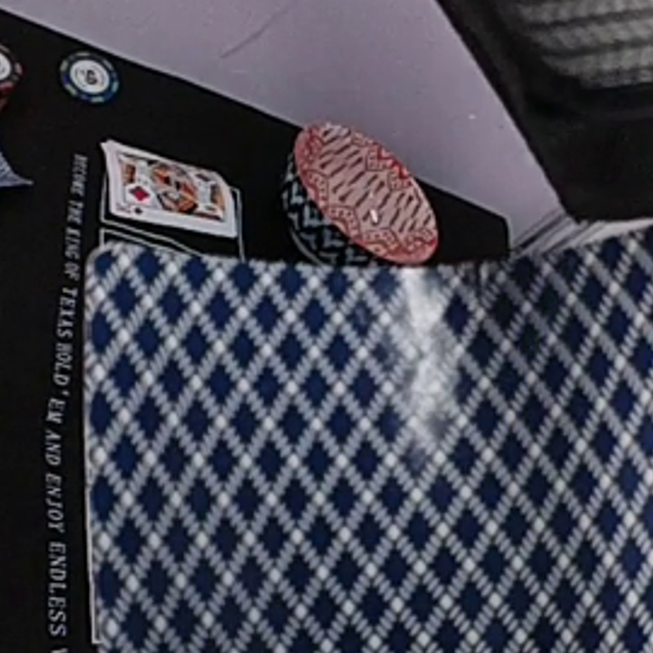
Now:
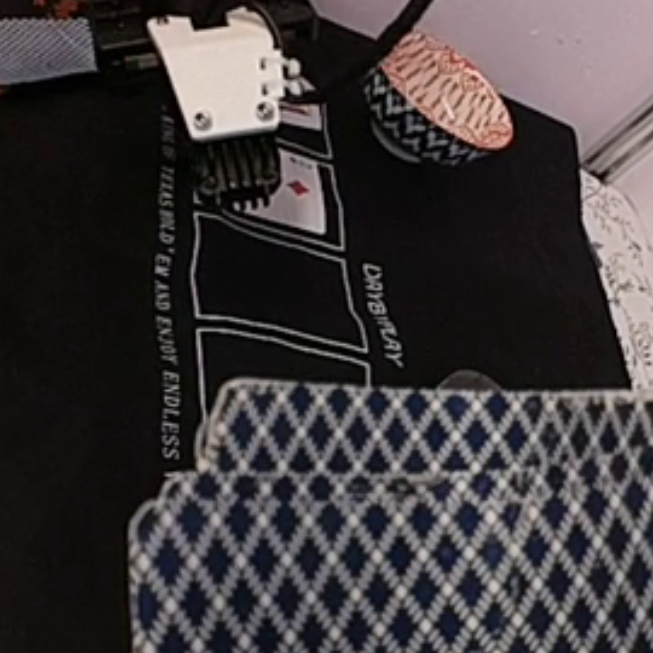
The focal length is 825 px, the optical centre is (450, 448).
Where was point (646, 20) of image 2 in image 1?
hidden
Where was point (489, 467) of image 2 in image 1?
moved
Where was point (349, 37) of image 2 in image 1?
[272, 130]
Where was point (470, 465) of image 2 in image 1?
moved
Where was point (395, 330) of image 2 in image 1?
hidden
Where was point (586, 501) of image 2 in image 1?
moved
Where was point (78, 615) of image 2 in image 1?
out of view
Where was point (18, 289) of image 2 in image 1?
out of view
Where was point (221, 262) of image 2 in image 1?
hidden
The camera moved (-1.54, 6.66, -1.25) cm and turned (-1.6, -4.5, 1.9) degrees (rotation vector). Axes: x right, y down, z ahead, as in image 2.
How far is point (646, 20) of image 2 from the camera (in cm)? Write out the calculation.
Match in image 1: hidden, so can't triangulate
Depth by eye ≈ 65.0 cm
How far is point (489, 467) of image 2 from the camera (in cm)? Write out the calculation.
Match in image 1: it moved, so can't triangulate
Depth by eye ≈ 6.5 cm
